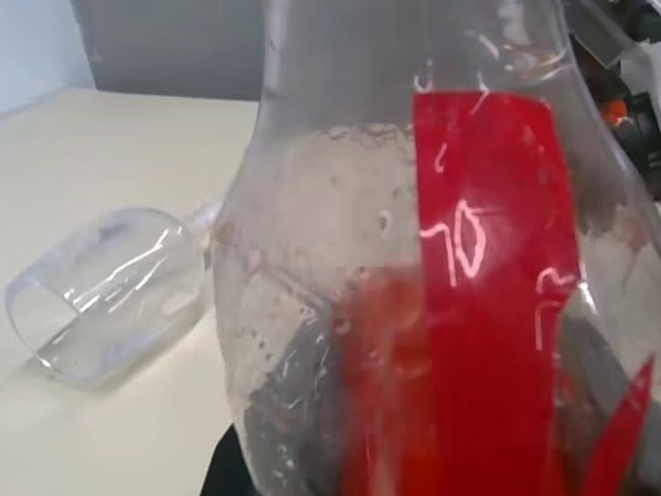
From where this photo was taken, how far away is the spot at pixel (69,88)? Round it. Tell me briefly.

I'd say 86 cm.

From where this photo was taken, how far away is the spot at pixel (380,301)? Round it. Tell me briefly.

I'd say 7 cm.

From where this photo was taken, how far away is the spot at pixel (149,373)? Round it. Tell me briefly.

I'd say 29 cm.

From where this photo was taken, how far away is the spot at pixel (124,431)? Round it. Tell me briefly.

I'd say 26 cm.

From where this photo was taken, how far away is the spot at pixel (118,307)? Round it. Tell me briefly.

I'd say 32 cm.

